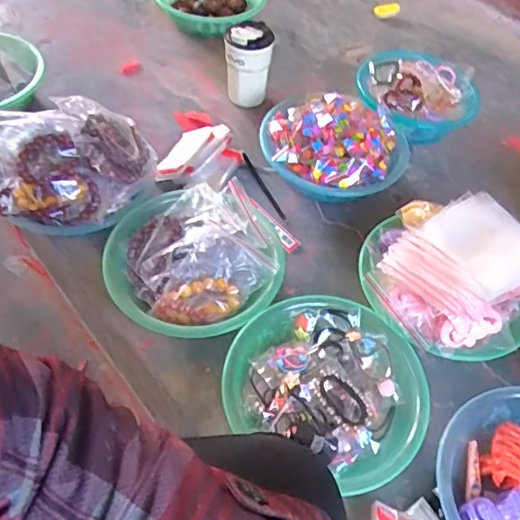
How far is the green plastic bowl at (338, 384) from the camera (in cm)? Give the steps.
Endpoints: (236, 334), (423, 443)
Physical span ≈ 26.4 cm
Span in pixels = sqrt((423 - 236)^2 + (443 - 334)^2) = 216 px
Focal length ≈ 540 px
Distance = focal length * physical span / span in pixels = 540 * 26.4 / 216 = 66.0 cm
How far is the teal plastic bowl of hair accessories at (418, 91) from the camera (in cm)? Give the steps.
Endpoints: (360, 97), (480, 98)
Physical span ≈ 22.0 cm
Span in pixels = sqrt((480 - 360)^2 + (98 - 97)^2) = 120 px
Distance = focal length * physical span / span in pixels = 540 * 22.0 / 120 = 99.0 cm
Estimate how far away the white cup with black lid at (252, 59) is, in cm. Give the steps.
Endpoints: (249, 20), (249, 108)
Physical span ≈ 16.2 cm
Span in pixels = 108 - 20 = 88 px
Distance = focal length * physical span / span in pixels = 540 * 16.2 / 88 = 99.4 cm
